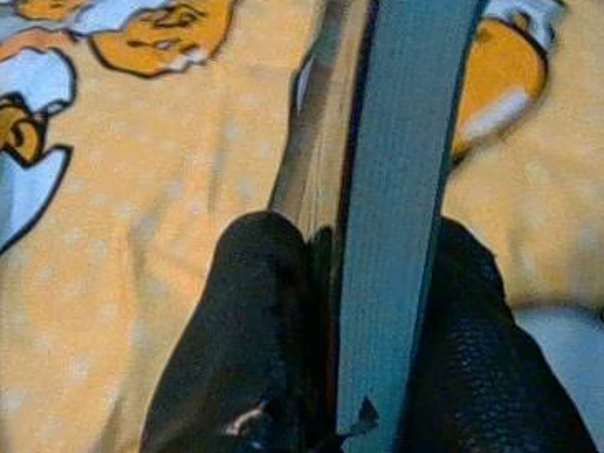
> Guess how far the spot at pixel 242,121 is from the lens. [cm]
41.2 centimetres.
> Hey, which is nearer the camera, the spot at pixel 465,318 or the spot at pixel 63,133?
The spot at pixel 465,318.
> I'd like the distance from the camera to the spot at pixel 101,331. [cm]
32.1 centimetres.
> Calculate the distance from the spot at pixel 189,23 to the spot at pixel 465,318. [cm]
50.7 centimetres.
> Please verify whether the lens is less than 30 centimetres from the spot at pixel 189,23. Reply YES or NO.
NO.
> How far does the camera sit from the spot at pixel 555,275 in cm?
31.4 centimetres.
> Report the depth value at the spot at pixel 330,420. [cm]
6.5 centimetres.
